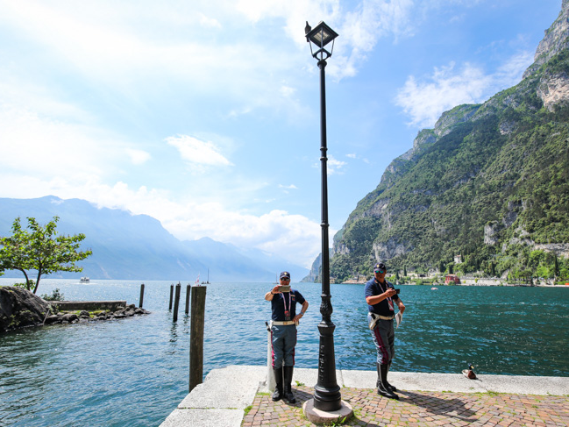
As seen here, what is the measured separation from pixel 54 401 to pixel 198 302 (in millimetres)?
5434

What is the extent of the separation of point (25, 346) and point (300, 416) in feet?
57.6

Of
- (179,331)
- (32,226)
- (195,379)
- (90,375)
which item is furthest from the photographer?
(32,226)

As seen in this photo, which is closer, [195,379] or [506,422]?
[506,422]

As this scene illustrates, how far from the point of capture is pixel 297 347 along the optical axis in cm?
1619

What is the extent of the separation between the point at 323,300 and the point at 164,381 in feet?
28.5

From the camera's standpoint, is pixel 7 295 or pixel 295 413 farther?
pixel 7 295

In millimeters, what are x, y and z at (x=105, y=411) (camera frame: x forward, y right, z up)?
(8337, -4885, -5430)

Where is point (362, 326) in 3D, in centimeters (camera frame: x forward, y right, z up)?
(2528, 653, -947)

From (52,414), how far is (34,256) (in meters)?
24.4

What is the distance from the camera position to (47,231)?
27.9m

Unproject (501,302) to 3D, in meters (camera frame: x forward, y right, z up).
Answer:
(49.38, 35.62, -14.55)

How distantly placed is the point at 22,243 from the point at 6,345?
1426 cm

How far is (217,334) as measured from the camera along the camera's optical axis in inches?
827

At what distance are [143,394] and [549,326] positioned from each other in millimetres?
29211

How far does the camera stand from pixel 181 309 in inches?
1549

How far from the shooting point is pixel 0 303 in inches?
769

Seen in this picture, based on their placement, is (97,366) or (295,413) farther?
(97,366)

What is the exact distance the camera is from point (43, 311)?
22792mm

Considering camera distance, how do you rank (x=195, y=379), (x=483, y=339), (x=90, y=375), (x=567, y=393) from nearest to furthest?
(x=567, y=393)
(x=195, y=379)
(x=90, y=375)
(x=483, y=339)

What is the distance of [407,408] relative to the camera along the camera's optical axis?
514cm

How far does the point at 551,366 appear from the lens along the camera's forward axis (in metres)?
12.7

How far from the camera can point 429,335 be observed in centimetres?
2052
